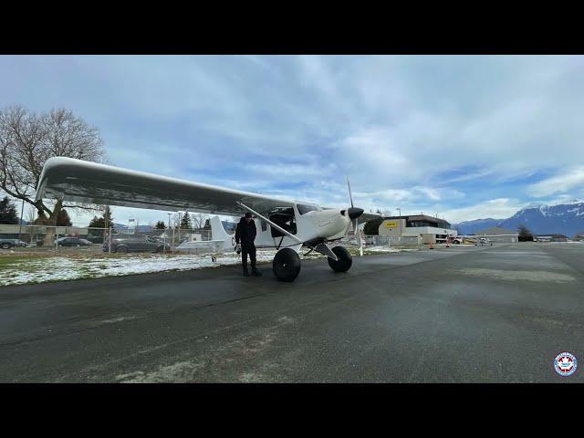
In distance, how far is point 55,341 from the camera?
3.11 meters

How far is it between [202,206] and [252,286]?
516 centimetres

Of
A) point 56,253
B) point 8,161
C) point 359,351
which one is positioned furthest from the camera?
point 8,161

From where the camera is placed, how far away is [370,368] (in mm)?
2389

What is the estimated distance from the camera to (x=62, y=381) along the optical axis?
2154 mm

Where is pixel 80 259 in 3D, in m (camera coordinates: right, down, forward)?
(-11.11, 2.14, 14.01)

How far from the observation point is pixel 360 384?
2.09 m

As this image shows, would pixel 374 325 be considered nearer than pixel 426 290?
Yes

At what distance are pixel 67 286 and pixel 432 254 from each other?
2325cm

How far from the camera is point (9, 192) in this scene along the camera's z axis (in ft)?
82.2

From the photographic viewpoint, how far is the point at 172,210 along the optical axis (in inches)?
432

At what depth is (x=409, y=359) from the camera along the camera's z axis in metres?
2.57

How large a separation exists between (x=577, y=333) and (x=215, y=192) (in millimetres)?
8347

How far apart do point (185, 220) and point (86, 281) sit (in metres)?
67.7

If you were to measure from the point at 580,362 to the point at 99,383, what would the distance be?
14.0 ft

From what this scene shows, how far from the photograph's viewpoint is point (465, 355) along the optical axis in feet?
8.76

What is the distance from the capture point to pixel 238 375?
7.38ft

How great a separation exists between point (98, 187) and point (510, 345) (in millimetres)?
9196

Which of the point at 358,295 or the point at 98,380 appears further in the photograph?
the point at 358,295

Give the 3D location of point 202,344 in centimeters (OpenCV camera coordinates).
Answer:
(-102, 142, 302)

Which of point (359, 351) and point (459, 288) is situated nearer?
point (359, 351)

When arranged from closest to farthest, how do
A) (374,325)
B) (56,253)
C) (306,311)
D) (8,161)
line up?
1. (374,325)
2. (306,311)
3. (56,253)
4. (8,161)

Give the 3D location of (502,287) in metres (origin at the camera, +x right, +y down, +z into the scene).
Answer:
(5.31, 1.74, 6.71)
